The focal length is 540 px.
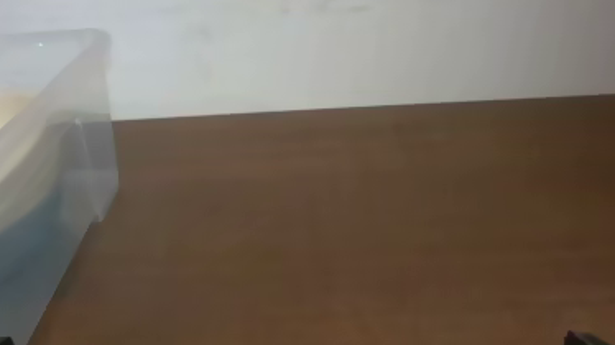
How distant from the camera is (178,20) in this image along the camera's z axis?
57.1 cm

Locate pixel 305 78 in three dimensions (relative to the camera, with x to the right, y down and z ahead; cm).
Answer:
(-0.3, -10.7, 60.7)

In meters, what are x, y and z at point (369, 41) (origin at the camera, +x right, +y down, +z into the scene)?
(0.067, -0.144, 0.590)

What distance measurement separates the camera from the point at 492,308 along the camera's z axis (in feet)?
1.12

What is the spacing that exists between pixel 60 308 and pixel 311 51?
37.3cm

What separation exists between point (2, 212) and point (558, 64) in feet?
1.88

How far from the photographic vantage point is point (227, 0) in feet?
1.85

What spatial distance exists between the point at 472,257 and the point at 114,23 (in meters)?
0.44

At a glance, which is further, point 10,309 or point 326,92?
point 326,92

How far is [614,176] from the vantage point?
0.48 m

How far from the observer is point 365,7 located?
1.878 feet

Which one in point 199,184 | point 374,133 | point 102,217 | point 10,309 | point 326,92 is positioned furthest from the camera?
point 326,92

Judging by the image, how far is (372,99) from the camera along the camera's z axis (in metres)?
0.62

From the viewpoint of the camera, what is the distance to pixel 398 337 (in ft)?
1.05

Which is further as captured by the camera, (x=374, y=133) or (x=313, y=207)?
(x=374, y=133)

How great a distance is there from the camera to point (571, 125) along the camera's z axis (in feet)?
1.85

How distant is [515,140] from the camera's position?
54.2 centimetres

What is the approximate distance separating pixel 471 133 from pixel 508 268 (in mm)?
214

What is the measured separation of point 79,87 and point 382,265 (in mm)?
250

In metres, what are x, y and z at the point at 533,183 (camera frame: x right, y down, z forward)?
(0.194, 0.009, 0.469)

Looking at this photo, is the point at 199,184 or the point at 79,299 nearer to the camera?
the point at 79,299

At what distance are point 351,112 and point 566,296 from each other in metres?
0.33

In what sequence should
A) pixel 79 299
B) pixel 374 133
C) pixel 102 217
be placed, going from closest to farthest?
pixel 79 299 → pixel 102 217 → pixel 374 133
